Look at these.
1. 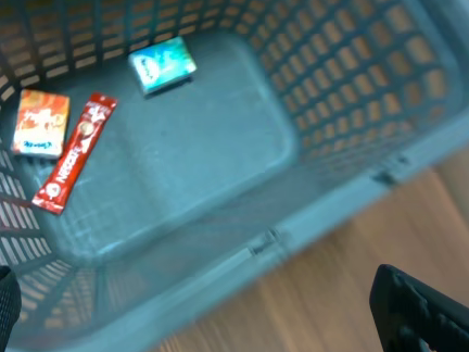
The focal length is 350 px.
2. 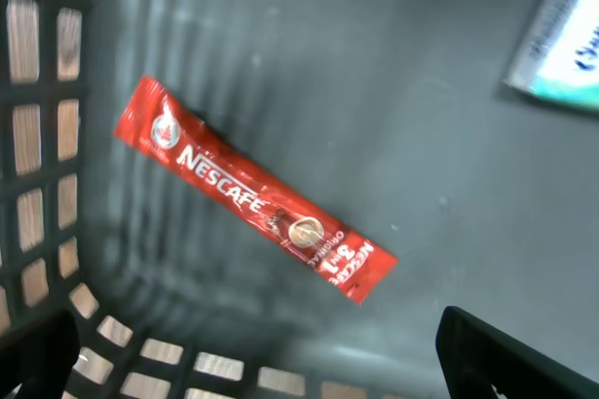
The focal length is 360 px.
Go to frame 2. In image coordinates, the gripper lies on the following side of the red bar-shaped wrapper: right.
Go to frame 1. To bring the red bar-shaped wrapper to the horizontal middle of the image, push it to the right.
